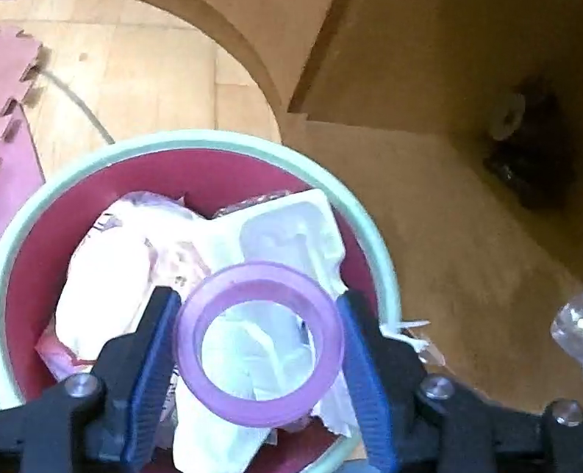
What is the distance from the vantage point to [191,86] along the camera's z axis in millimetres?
627

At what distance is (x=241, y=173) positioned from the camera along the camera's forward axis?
0.31m

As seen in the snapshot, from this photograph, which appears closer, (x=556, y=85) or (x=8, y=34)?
(x=556, y=85)

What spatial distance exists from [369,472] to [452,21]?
490 mm

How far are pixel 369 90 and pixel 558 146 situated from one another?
268mm

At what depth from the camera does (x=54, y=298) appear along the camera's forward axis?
266mm

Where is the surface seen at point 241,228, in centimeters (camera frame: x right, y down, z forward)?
(-2.7, -0.4, 24.0)

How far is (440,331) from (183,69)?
51.5cm

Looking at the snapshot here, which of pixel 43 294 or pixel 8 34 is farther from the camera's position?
pixel 8 34

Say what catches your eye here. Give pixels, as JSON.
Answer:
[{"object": "purple ring", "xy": [260, 344]}]

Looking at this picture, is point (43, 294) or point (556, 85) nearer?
point (43, 294)

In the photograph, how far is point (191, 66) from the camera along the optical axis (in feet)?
2.11

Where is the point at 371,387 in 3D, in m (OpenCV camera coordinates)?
(0.017, 0.031, 0.088)

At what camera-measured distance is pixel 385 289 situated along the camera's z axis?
274 millimetres

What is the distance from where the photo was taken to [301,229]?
0.27 meters

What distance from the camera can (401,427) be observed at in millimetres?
76

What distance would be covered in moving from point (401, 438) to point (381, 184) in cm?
42.8

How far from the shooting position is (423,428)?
3.01 inches
